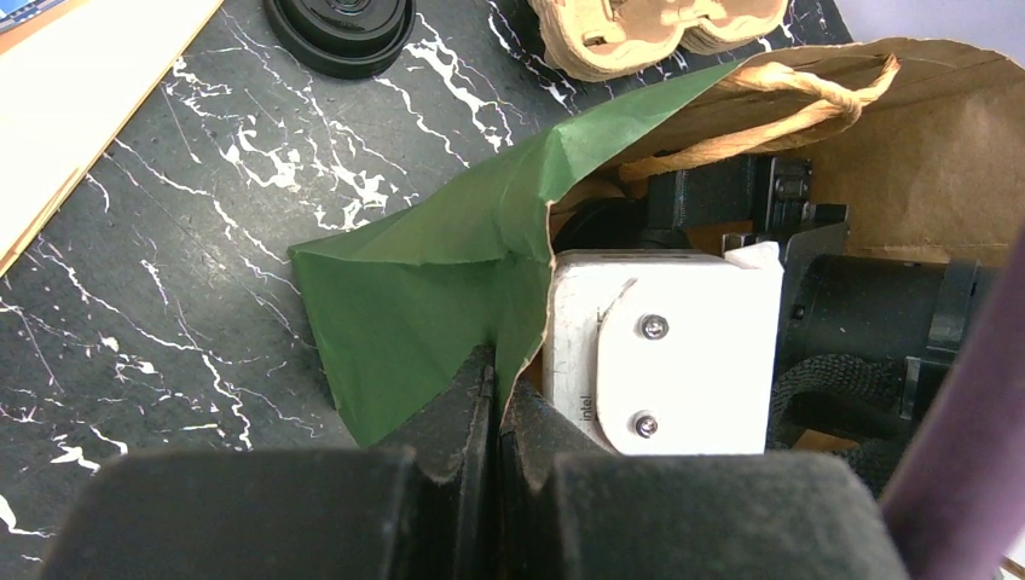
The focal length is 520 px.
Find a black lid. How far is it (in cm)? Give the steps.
Position in the image: (343, 35)
Edge pixels: (279, 39), (406, 39)
Size in the image = 406 − 279 = 127 px
Actual size ≈ 7.5 cm
Distance from the camera = focal length × actual size / size in the image = 520 × 7.5 / 127 = 30.7 cm
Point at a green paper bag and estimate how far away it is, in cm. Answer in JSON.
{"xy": [424, 284], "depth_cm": 14.8}
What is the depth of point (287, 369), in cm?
32.2
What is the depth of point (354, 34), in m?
0.303
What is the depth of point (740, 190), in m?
0.171
